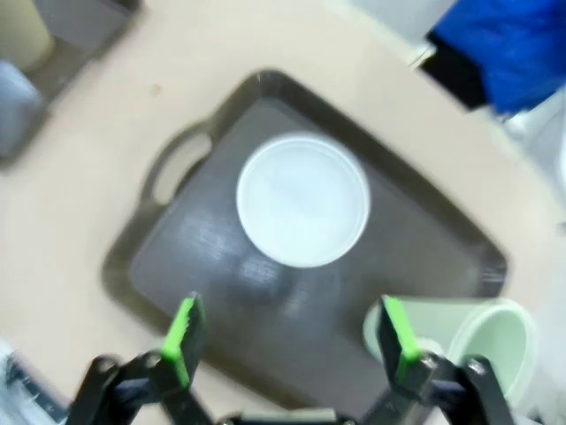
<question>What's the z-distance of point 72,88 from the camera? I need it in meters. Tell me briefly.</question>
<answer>The camera is separated from point 72,88 by 0.299 m.</answer>
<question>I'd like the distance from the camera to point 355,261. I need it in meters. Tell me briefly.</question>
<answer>The estimated depth of point 355,261 from the camera is 0.325 m.</answer>
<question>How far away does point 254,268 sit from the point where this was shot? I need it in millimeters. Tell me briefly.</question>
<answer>The camera is separated from point 254,268 by 308 mm.</answer>
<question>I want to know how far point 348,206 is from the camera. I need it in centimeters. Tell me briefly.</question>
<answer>From the viewpoint of this photo, point 348,206 is 29.4 cm away.</answer>
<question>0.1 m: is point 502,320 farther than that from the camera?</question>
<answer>yes</answer>
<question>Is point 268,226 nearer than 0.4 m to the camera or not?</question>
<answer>yes</answer>
